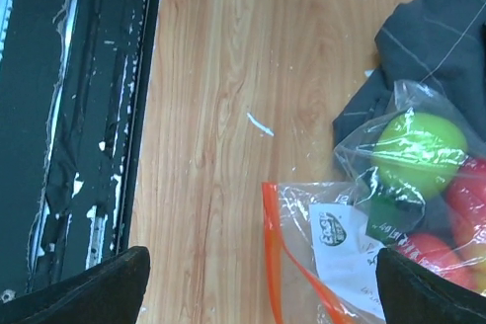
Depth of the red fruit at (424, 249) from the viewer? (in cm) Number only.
27.5
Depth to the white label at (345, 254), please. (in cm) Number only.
28.2
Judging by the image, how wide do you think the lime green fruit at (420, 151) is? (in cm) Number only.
6.5
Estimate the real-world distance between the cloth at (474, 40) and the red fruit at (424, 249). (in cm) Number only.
26.9
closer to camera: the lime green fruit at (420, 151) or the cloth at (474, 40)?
lime green fruit
